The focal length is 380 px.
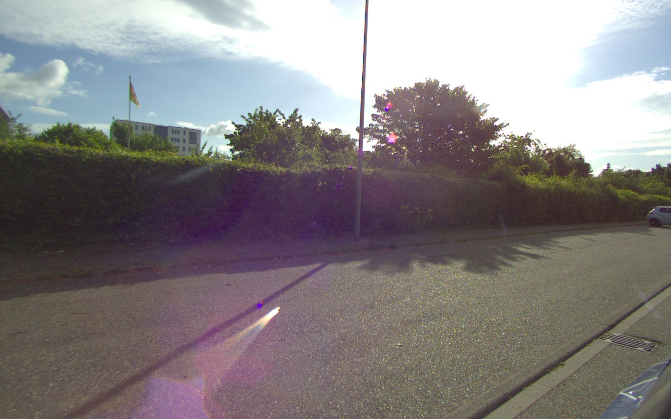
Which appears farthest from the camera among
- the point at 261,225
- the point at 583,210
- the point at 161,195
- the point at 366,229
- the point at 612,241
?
the point at 583,210

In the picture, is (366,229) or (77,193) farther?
(366,229)

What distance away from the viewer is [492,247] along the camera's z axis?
11.6 metres

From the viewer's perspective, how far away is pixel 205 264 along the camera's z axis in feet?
22.6

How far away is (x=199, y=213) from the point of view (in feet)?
28.2

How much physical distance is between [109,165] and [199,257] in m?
2.53

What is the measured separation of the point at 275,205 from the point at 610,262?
28.6 ft

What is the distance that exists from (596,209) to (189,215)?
2697 centimetres

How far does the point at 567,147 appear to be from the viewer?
33.3 m

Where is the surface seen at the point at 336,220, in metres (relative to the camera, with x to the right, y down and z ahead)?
(0.03, 0.36, 13.15)

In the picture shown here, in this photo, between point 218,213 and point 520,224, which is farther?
point 520,224

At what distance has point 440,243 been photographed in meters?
11.7

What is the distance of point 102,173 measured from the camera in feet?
23.8

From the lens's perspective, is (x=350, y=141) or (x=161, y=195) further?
(x=350, y=141)

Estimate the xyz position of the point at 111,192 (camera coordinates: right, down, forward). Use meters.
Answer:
(-4.36, -0.32, 7.36)

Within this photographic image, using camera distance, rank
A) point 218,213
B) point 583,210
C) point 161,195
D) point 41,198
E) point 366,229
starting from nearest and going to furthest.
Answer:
point 41,198 < point 161,195 < point 218,213 < point 366,229 < point 583,210

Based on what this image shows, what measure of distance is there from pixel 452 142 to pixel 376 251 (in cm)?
2220

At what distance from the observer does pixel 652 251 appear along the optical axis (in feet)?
41.1

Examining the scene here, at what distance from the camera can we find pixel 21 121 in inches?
1220

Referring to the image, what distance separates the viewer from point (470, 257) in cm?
950

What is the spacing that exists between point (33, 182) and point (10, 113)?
110 feet

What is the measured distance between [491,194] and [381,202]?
744 cm

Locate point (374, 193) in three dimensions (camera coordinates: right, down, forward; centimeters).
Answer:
(125, -50, 1228)
